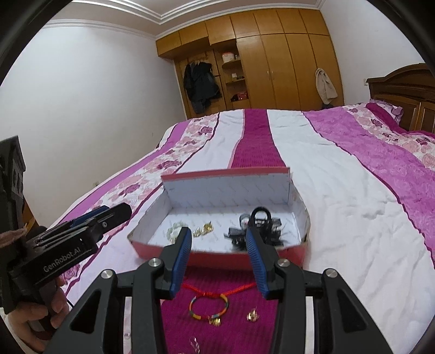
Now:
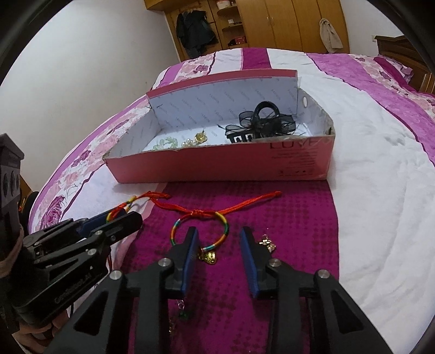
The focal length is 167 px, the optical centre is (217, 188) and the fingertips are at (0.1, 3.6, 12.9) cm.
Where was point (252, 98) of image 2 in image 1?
[251, 191]
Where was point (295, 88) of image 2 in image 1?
[287, 182]
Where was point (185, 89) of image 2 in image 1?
[195, 179]
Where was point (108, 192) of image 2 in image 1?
[129, 263]
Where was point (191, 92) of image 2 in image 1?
[200, 182]
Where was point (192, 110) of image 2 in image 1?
[200, 196]
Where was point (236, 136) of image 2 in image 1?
[236, 238]
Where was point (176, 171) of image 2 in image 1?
[191, 261]
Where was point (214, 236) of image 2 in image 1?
[219, 309]
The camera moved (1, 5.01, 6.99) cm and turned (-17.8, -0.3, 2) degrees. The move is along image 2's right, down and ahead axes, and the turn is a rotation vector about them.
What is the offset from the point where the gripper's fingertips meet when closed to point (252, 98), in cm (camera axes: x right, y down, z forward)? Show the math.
Same point in image 1: (251, 191)
Lens distortion: too large to triangulate
Estimated depth ≈ 24.3 cm
Right of the camera ≈ 5.8 cm
Down from the camera ≈ -14.9 cm
From the fingertips = (right, down, depth) - fingertips = (5.8, -14.9, 24.3) - (0.1, 3.6, 12.9) = (5.7, -18.5, 11.4) cm
Between the fingers? no
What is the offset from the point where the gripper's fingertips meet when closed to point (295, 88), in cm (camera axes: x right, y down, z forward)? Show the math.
Same point in image 1: (287, 182)
Lens distortion: too large to triangulate
Estimated depth ≈ 20.7 cm
Right of the camera ≈ 12.2 cm
Down from the camera ≈ -15.8 cm
From the fingertips = (right, down, depth) - fingertips = (12.2, -15.8, 20.7) - (0.1, 3.6, 12.9) = (12.1, -19.4, 7.8) cm
Between the fingers? no
